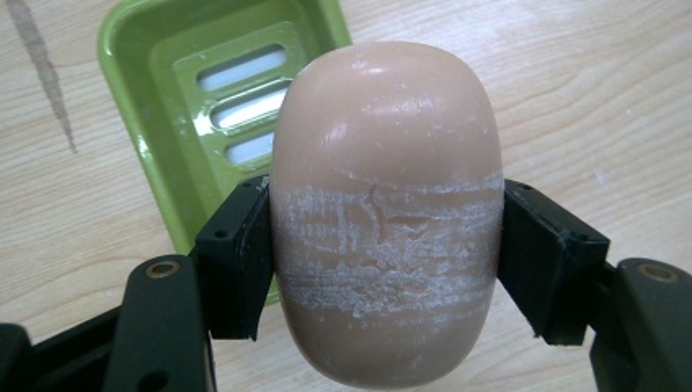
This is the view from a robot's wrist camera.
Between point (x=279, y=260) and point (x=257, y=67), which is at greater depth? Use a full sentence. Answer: Between point (x=257, y=67) and point (x=279, y=260), the one that lies farther from the camera is point (x=257, y=67).
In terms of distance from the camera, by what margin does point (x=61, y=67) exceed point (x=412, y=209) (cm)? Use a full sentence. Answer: The additional distance from the camera to point (x=61, y=67), beyond point (x=412, y=209), is 10 cm.
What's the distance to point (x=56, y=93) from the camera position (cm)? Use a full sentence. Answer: The depth of point (x=56, y=93) is 17 cm.
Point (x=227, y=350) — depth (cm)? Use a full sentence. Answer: From the viewpoint of this photo, point (x=227, y=350) is 18 cm away.
